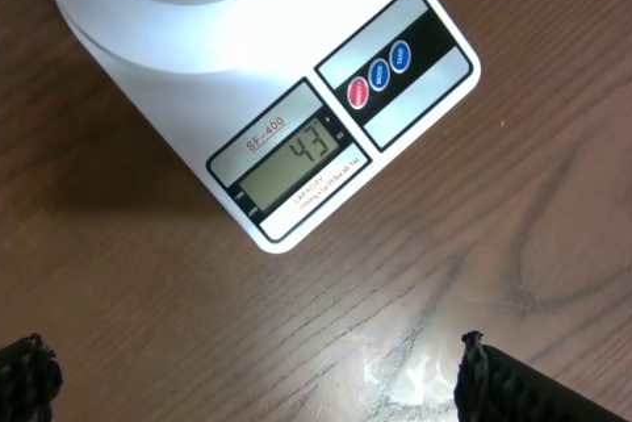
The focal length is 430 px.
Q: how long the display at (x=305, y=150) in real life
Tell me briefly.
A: Along its longest axis, the display at (x=305, y=150) measures 2.0 inches.
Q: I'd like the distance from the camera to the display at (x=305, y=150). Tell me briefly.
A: From where the picture was taken, the display at (x=305, y=150) is about 8.5 inches away.
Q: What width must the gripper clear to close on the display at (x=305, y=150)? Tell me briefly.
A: The span of the display at (x=305, y=150) from edge to edge is 0.7 inches.
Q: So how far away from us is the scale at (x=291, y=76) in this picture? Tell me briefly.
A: The scale at (x=291, y=76) lies at roughly 8.4 inches from the camera.
